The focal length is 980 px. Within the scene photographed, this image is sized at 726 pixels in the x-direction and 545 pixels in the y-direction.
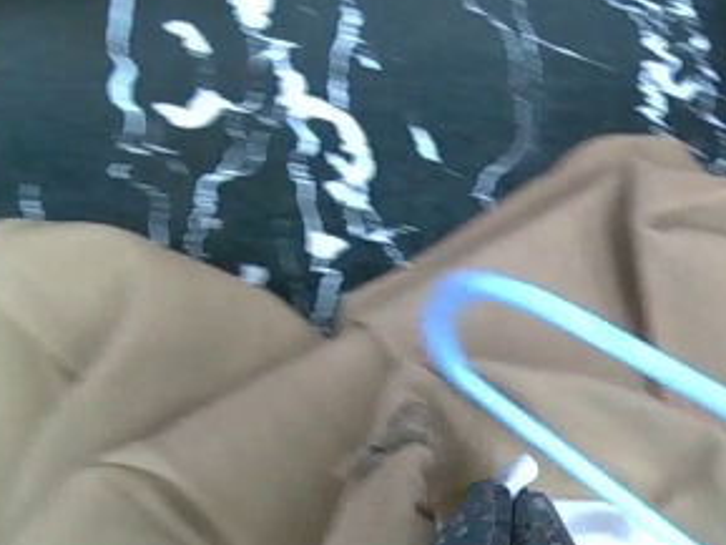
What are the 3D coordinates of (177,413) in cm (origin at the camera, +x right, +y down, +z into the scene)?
(-4.1, 3.2, 23.0)

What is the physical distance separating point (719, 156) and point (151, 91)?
6.19 inches

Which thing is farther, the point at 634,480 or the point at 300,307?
the point at 300,307

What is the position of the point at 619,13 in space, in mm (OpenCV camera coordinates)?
(74, -74, 284)

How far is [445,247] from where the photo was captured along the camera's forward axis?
25.0cm

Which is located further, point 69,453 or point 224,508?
point 69,453

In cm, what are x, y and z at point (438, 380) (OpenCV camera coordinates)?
(1.6, 2.3, 21.2)

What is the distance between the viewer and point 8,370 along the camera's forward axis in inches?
10.02

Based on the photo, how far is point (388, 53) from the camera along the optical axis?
0.282 meters

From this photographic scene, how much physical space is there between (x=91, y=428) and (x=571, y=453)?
10.6cm

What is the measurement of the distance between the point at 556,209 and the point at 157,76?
0.116m

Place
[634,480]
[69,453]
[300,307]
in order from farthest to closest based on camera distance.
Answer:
[300,307], [69,453], [634,480]

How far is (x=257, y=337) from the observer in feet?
0.782

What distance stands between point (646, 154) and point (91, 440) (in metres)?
0.153

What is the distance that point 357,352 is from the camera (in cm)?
22.0

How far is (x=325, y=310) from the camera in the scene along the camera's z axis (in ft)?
0.875

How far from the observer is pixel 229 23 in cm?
28.4

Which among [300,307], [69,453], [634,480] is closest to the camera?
[634,480]

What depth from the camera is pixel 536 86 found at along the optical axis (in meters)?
0.279

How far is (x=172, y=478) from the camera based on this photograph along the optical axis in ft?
0.669

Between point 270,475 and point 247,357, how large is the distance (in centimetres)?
3.7

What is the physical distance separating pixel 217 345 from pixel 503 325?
0.219ft

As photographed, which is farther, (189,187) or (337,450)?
(189,187)
